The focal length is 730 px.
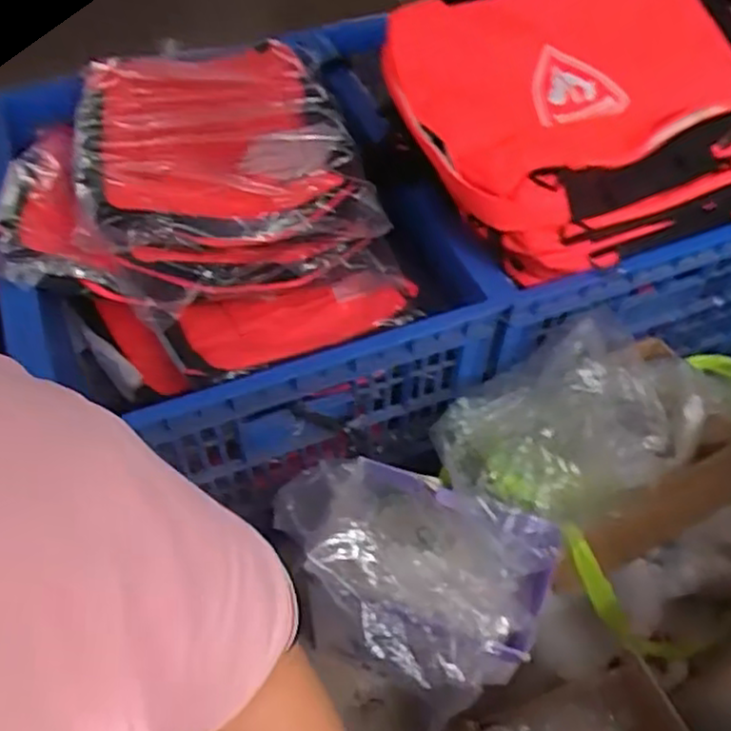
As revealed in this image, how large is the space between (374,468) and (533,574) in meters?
0.247

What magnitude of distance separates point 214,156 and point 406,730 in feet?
2.814

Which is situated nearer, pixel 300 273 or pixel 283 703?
pixel 283 703

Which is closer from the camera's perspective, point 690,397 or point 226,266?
point 226,266

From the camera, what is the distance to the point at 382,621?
85.4cm

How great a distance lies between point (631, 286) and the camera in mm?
1101

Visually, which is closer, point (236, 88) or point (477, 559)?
point (477, 559)

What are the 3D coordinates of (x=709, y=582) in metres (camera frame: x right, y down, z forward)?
(0.559, 0.353, 1.185)

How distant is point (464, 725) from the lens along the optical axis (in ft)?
2.696

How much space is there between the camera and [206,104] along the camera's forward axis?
3.786 feet

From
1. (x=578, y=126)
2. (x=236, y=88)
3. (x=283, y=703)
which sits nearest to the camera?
(x=283, y=703)

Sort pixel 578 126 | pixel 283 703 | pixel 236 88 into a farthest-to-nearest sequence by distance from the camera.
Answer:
pixel 236 88 > pixel 578 126 > pixel 283 703

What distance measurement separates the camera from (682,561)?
1226 mm

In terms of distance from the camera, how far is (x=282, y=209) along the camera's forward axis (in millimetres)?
993

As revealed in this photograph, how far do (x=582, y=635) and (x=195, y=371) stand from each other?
0.791 metres

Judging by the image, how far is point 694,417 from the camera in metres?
1.092

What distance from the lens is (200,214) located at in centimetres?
98.8

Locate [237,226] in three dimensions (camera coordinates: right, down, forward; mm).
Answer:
(-170, -185, 970)

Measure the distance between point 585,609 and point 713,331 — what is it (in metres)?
0.566

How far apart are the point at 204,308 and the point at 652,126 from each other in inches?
26.88

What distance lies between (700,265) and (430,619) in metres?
0.683

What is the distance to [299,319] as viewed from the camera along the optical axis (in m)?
1.093

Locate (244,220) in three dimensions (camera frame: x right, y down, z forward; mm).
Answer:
(-163, -194, 976)
